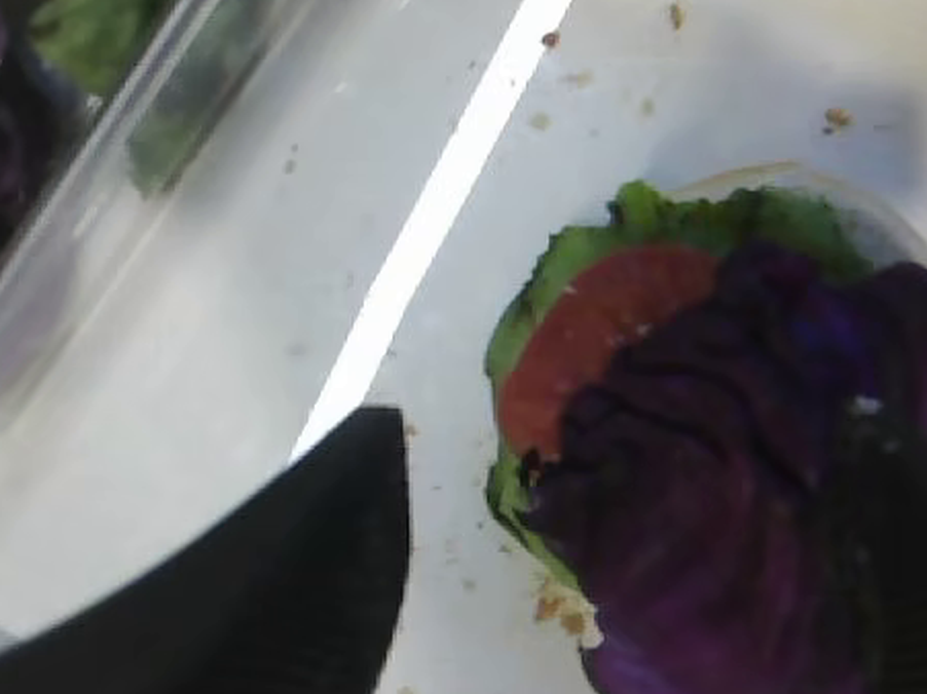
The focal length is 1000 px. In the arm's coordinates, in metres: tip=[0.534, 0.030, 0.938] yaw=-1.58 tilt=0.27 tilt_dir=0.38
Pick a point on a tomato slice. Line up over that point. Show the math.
Tomato slice: pixel (601, 331)
Going straight down, the gripper lands at: (648, 368)
Gap right in the picture: about -0.010 m
Gap up in the picture: about 0.003 m
Picture right, in the arm's axes = (cos(yaw), sin(yaw)) = (cos(-1.58), sin(-1.58)) = (-0.009, -1.000)
Picture up, in the arm's axes = (-sin(yaw), cos(yaw)) = (1.000, -0.009)
Move = gap right * picture right + gap up * picture up = -0.010 * (-0.009, -1.000) + 0.003 * (1.000, -0.009) = (0.003, 0.010) m
New position = tip + move = (0.534, 0.030) + (0.003, 0.010) = (0.537, 0.040) m
Length of the move = sqrt(0.003^2 + 0.010^2) = 0.010 m
Lined up to begin with (within 0.02 m)? 0.010 < 0.02, so yes
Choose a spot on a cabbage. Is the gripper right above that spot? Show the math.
Cabbage: pixel (757, 495)
Going straight down, the gripper lands at: (648, 368)
Gap right in the picture: about 0.018 m
Gap up in the picture: about -0.017 m
Picture right, in the arm's axes = (cos(yaw), sin(yaw)) = (cos(-1.58), sin(-1.58)) = (-0.009, -1.000)
Picture up, in the arm's axes = (-sin(yaw), cos(yaw)) = (1.000, -0.009)
Move = gap right * picture right + gap up * picture up = 0.018 * (-0.009, -1.000) + (-0.017) * (1.000, -0.009) = (-0.017, -0.018) m
New position = tip + move = (0.534, 0.030) + (-0.017, -0.018) = (0.517, 0.012) m
Length of the move = sqrt((-0.017)^2 + (-0.018)^2) = 0.025 m
Lined up (within 0.02 m)? 0.025 >= 0.02, so no
